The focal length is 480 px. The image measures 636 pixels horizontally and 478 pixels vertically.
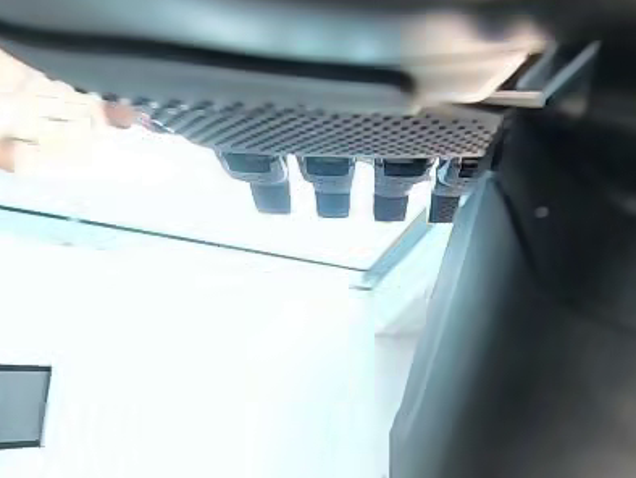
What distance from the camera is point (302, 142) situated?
0.293ft

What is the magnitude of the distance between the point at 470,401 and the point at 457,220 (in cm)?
2.4

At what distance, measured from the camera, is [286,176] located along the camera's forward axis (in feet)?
0.442

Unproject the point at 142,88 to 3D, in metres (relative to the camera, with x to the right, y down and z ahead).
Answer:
(-0.020, -0.017, 0.061)

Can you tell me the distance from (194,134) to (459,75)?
5.1 centimetres

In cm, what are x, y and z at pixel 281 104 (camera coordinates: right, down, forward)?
(-0.4, -1.6, 6.2)

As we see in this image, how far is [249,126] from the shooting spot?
0.271 ft

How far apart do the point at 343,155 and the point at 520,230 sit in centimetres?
5.2

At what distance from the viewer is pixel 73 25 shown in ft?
0.170

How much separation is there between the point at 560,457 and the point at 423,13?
0.154 ft

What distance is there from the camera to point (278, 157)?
114 millimetres

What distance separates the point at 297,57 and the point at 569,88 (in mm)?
27

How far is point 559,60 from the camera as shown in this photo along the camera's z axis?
0.154 feet

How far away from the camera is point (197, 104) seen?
0.068 m

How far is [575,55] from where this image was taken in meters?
0.046

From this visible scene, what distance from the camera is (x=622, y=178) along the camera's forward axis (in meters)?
0.044

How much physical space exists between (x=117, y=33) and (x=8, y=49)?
0.046 ft

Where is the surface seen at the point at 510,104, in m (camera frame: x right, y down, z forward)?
(0.022, -0.015, 0.055)

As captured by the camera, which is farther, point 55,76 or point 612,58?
point 55,76
